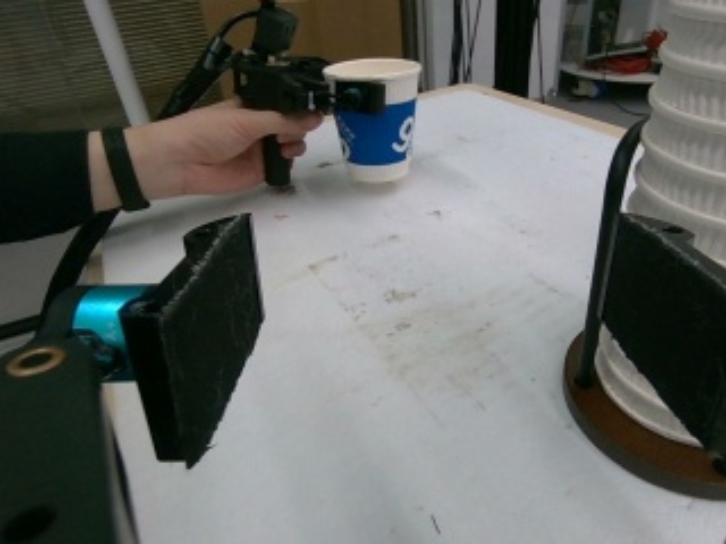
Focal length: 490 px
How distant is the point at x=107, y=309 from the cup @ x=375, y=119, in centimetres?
35 cm

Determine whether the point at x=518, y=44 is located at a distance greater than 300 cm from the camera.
no

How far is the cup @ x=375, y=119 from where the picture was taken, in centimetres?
40 cm

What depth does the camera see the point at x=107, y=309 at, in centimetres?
8 cm

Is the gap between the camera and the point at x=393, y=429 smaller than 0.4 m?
yes

